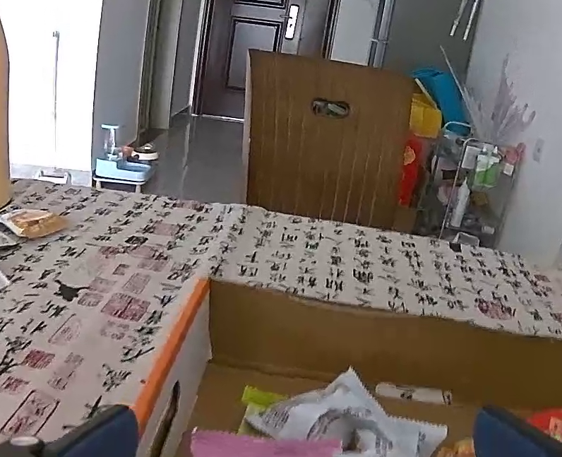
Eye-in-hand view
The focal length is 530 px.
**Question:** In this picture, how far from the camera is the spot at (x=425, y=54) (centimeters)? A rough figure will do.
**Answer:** 282

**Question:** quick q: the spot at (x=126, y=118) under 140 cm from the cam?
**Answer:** nope

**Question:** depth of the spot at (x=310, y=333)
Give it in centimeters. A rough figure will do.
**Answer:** 35

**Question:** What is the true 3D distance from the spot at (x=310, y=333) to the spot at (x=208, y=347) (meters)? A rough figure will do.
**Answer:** 0.07

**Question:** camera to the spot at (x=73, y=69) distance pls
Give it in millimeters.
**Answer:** 2509

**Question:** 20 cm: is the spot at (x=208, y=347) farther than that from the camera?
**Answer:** yep

